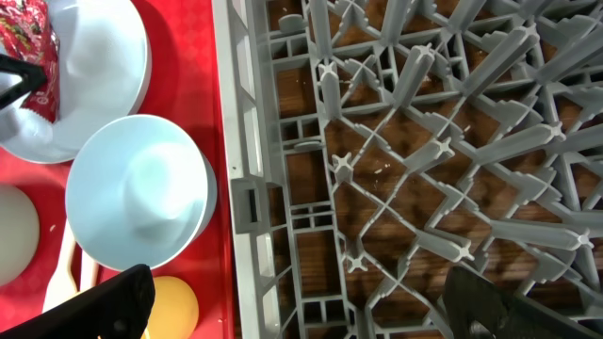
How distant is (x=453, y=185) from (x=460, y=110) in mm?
59

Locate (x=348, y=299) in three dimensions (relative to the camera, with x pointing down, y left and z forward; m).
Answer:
(0.098, -0.037, 0.228)

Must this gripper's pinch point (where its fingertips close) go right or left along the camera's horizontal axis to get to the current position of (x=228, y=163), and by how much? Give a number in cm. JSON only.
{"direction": "left", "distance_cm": 3.7}

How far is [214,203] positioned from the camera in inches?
9.70

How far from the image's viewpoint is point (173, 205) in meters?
0.269

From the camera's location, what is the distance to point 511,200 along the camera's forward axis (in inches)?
8.88

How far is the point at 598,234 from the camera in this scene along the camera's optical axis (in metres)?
0.202

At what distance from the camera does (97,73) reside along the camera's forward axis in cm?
29.9

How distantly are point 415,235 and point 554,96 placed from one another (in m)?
0.148

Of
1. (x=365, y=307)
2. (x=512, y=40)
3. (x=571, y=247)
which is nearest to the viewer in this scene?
(x=571, y=247)

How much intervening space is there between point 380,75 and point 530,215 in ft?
0.502

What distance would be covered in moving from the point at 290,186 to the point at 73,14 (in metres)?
0.290

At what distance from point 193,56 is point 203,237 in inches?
6.59

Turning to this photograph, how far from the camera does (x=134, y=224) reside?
270mm

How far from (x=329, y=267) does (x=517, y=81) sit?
0.200 metres

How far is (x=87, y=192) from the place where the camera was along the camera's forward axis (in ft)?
0.805

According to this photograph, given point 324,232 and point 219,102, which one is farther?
point 219,102

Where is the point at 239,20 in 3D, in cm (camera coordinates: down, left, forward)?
(-9.3, 3.7, 19.2)

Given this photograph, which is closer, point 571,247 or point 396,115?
point 571,247

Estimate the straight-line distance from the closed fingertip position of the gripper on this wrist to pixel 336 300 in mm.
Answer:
155

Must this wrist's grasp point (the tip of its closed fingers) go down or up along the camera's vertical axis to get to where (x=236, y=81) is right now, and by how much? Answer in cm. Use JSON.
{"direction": "up", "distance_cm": 8.4}

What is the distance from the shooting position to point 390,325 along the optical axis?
22.9cm

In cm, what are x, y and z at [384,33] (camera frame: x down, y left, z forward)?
(-10.0, -6.4, 22.6)

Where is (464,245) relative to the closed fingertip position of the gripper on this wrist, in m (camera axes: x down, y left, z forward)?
(0.003, -0.082, 0.055)

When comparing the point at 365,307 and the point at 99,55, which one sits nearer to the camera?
the point at 365,307

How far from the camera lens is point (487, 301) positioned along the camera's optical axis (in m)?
0.074

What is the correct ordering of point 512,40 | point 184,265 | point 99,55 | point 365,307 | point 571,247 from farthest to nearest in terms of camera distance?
1. point 99,55
2. point 184,265
3. point 365,307
4. point 512,40
5. point 571,247
